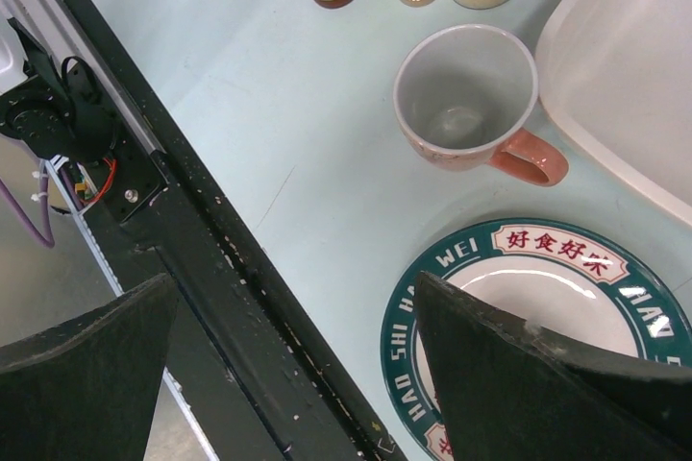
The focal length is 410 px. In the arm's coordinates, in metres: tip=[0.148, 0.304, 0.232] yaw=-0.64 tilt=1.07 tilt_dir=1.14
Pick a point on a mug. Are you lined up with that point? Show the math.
Mug: pixel (466, 84)
Going straight down, the gripper lands at: (384, 287)
Error right in the image: about 0.072 m
Error up in the image: about 0.145 m
Image right, in the arm's axes = (cos(yaw), sin(yaw)) = (cos(-0.64), sin(-0.64)) = (0.802, -0.597)
Image up, in the arm's axes = (-sin(yaw), cos(yaw)) = (0.597, 0.802)
Move = error right * image right + error up * image up = 0.072 * (0.802, -0.597) + 0.145 * (0.597, 0.802) = (0.144, 0.073) m
Goal = tip + move = (0.148, 0.304) + (0.144, 0.073) = (0.292, 0.377) m
Distance to move = sqrt(0.144^2 + 0.073^2) = 0.161 m
Lined up (within 0.02 m)? 0.161 >= 0.02, so no
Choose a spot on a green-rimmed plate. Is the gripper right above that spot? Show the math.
Green-rimmed plate: pixel (536, 266)
Going straight down, the gripper lands at: (384, 287)
Error right in the image: about 0.114 m
Error up in the image: about 0.014 m
Image right, in the arm's axes = (cos(yaw), sin(yaw)) = (cos(-0.64), sin(-0.64)) = (0.802, -0.597)
Image up, in the arm's axes = (-sin(yaw), cos(yaw)) = (0.597, 0.802)
Move = error right * image right + error up * image up = 0.114 * (0.802, -0.597) + 0.014 * (0.597, 0.802) = (0.100, -0.057) m
Goal = tip + move = (0.148, 0.304) + (0.100, -0.057) = (0.248, 0.247) m
Distance to move = sqrt(0.100^2 + (-0.057)^2) = 0.115 m
Lined up (within 0.02 m)? 0.115 >= 0.02, so no
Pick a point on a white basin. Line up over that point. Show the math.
White basin: pixel (619, 45)
Going straight down, the gripper lands at: (384, 287)
Error right in the image: about 0.181 m
Error up in the image: about 0.179 m
Image right, in the arm's axes = (cos(yaw), sin(yaw)) = (cos(-0.64), sin(-0.64)) = (0.802, -0.597)
Image up, in the arm's axes = (-sin(yaw), cos(yaw)) = (0.597, 0.802)
Move = error right * image right + error up * image up = 0.181 * (0.802, -0.597) + 0.179 * (0.597, 0.802) = (0.252, 0.036) m
Goal = tip + move = (0.148, 0.304) + (0.252, 0.036) = (0.400, 0.340) m
Distance to move = sqrt(0.252^2 + 0.036^2) = 0.255 m
Lined up before the move (within 0.02 m)? 0.255 >= 0.02, so no
